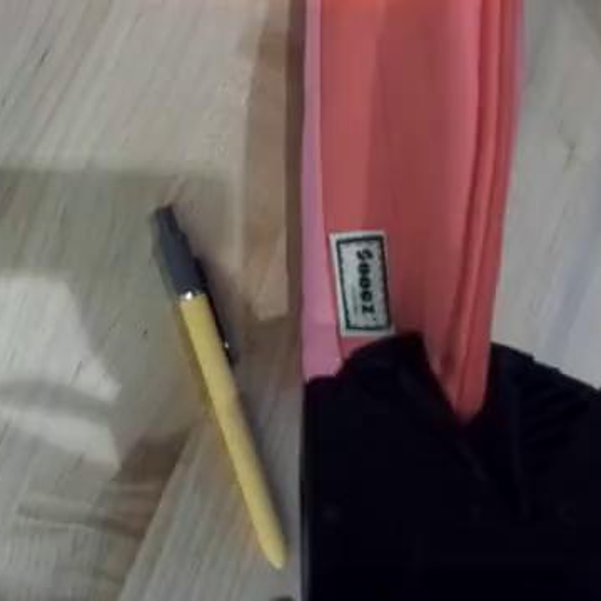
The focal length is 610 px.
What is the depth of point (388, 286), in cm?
19.0
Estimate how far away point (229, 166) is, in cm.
23.4
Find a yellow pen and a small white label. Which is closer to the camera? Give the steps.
Yellow pen: at (179, 259), depth: about 22.0 cm
Small white label: at (359, 266), depth: about 19.5 cm
Depths: 19.5 < 22.0
Closer to the camera: small white label
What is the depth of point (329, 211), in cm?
20.1
